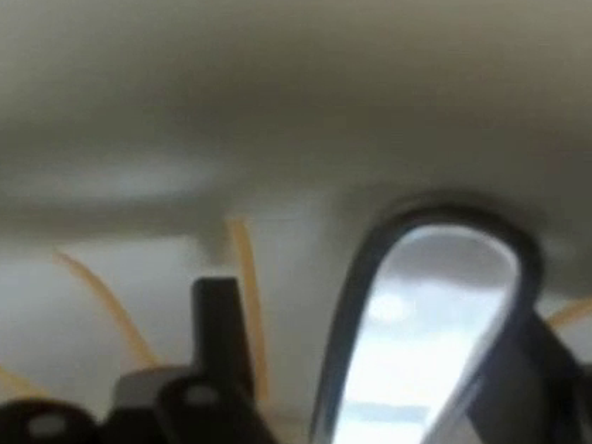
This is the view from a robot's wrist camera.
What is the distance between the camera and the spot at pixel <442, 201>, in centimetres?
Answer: about 15.2 centimetres
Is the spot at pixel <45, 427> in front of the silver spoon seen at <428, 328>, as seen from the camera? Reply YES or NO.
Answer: YES
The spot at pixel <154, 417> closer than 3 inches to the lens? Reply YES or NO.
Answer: NO
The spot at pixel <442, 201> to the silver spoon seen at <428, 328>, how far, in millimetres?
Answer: about 18 millimetres
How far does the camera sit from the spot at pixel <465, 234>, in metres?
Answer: about 0.149 metres
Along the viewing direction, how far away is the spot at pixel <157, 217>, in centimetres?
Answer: about 16.0 centimetres
